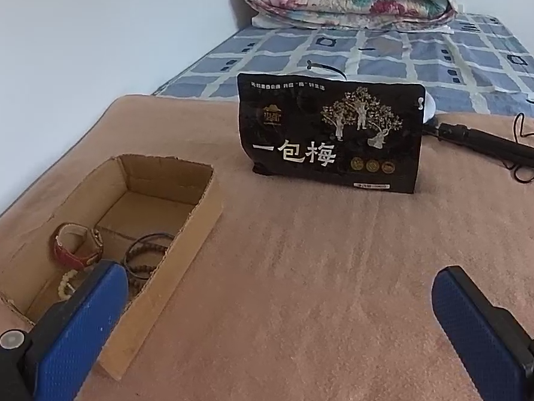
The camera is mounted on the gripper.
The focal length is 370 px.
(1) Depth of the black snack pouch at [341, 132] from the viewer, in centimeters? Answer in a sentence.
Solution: The black snack pouch at [341, 132] lies at roughly 45.2 cm from the camera.
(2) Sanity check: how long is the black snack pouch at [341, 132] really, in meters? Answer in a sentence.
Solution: Measured end to end, the black snack pouch at [341, 132] is approximately 0.234 m.
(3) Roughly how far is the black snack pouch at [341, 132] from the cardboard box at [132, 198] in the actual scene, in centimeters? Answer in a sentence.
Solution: The cardboard box at [132, 198] lies at a distance from the black snack pouch at [341, 132] of about 29.8 cm.
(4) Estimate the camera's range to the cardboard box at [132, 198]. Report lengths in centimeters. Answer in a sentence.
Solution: Seen from the camera, the cardboard box at [132, 198] lies at a depth of 48.7 cm.
